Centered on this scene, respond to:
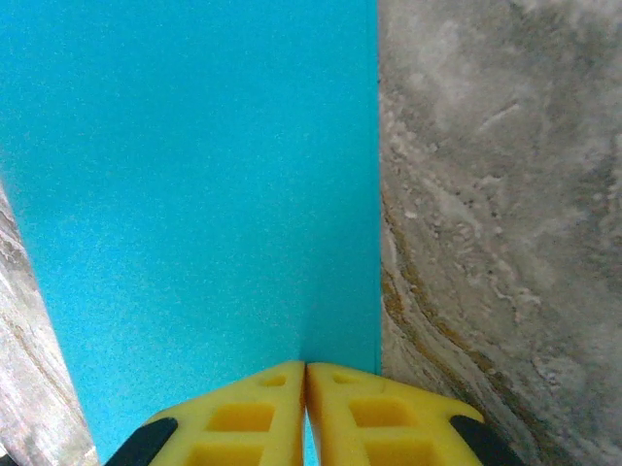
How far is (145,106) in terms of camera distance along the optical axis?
83 mm

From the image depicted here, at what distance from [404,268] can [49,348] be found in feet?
0.690

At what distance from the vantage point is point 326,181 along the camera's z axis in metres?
0.069

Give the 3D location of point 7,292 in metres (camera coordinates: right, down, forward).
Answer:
(-0.168, 0.033, 0.206)

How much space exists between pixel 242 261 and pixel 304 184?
2.5 centimetres

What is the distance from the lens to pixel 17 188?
115mm

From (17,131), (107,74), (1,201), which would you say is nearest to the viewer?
(107,74)

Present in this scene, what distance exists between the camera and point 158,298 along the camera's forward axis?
103 millimetres

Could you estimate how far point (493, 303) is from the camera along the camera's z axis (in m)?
0.062

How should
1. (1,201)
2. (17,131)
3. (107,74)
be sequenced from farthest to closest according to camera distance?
(1,201) → (17,131) → (107,74)

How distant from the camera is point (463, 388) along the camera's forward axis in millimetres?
71

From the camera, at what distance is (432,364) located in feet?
0.238

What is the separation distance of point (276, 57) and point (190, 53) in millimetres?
20

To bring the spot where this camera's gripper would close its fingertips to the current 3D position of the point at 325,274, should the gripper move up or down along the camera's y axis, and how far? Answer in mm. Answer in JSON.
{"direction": "up", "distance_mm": 27}

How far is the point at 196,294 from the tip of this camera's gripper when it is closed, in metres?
0.036

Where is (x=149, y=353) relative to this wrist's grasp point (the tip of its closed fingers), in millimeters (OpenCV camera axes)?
(-50, 1, 21)

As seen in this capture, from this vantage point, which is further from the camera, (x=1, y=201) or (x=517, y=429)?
(x=1, y=201)

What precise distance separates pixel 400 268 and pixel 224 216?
39 mm

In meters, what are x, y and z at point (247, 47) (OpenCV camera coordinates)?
(-0.012, -0.033, 0.067)

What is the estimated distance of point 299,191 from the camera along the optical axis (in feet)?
0.237

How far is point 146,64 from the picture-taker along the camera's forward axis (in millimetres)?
79

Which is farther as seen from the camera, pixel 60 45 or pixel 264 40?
pixel 60 45

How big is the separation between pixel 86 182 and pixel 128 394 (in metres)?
0.075

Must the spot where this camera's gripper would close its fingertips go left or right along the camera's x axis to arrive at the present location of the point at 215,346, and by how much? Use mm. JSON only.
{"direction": "left", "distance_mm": 26}

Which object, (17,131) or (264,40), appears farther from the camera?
(17,131)

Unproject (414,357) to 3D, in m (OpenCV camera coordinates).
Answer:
(0.020, 0.024, 0.074)

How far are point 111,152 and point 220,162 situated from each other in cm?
3.4
